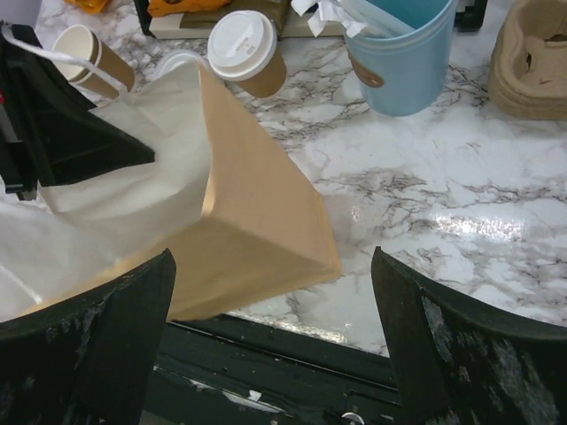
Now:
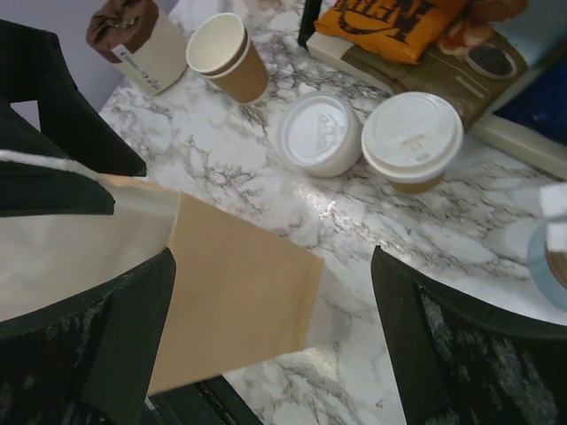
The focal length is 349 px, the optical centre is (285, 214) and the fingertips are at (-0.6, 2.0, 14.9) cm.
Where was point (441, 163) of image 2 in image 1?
[267, 50]
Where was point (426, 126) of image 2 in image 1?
[246, 31]
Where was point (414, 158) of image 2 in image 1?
[246, 54]
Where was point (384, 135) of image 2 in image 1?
[222, 51]
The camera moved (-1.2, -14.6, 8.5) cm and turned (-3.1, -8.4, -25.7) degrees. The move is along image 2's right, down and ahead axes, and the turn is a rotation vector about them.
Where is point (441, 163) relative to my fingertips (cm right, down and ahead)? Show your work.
Same point in image 1: (267, 50)
Lens distortion: small
With the camera's turn undone = (267, 50) rotated by (3.1, 8.4, 25.7) degrees = (398, 44)
Parallax in y = 44 − 163 = -119 px
Pixels from centre = 44 − 214 = -170 px
Depth = (focal length × move down − pixels from centre × move ahead) ÷ parallax = (349 × (-14.6) − (-170) × 8.5) ÷ (-119) = (-5095.4 − (-1445)) ÷ (-119) = -3650.4 ÷ (-119) = 30.7 cm
Right of the camera = (x − centre x) × depth ÷ focal length = (441 − 285) × 30.7 ÷ 349 = 13.7 cm
Down from the camera = (y − centre y) × depth ÷ focal length = (163 − 214) × 30.7 ÷ 349 = -4.5 cm
From the fingertips = (right, down, depth) − fingertips = (13.7, -4.5, 30.7) − (-0.6, 2.0, 14.9) = (14.3, -6.5, 15.8) cm
Between the fingers? no
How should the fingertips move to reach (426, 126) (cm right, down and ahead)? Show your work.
Same point in image 1: (246, 31)
Lens distortion: small
With the camera's turn undone = (246, 31) rotated by (3.1, 8.4, 25.7) degrees = (386, 17)
Parallax in y = 17 − 126 = -109 px
Pixels from centre = 17 − 214 = -197 px
Depth = (focal length × move down − pixels from centre × move ahead) ÷ parallax = (349 × (-14.6) − (-197) × 8.5) ÷ (-109) = (-5095.4 − (-1674.5)) ÷ (-109) = -3420.9 ÷ (-109) = 31.4 cm
Right of the camera = (x − centre x) × depth ÷ focal length = (426 − 285) × 31.4 ÷ 349 = 12.7 cm
Down from the camera = (y − centre y) × depth ÷ focal length = (126 − 214) × 31.4 ÷ 349 = -7.9 cm
From the fingertips = (right, down, depth) − fingertips = (12.7, -7.9, 31.4) − (-0.6, 2.0, 14.9) = (13.3, -9.9, 16.5) cm
Between the fingers? no
